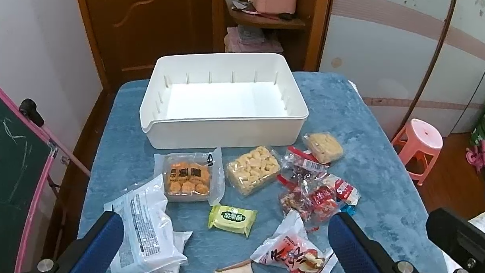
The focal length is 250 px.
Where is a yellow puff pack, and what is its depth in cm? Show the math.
Pixel: (253, 169)
Edge pixels: (230, 183), (275, 157)
Span in the image = √((275 − 230)² + (183 − 157)²) = 52 px
True span ≈ 9.5 cm
Distance from the camera = focal length × true span / span in the image = 250 × 9.5 / 52 = 45.7 cm
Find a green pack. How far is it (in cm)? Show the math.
Pixel: (232, 216)
Edge pixels: (209, 213), (253, 224)
Span in the image = √((253 − 209)² + (224 − 213)²) = 45 px
True span ≈ 7.2 cm
Distance from the camera = focal length × true span / span in the image = 250 × 7.2 / 45 = 40.0 cm
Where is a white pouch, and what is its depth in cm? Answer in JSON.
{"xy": [145, 233], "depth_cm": 32.5}
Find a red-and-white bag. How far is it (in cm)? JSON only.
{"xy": [294, 259], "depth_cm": 28.0}
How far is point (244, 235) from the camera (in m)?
0.37
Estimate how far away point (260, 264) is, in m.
0.33
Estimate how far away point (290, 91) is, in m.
0.51
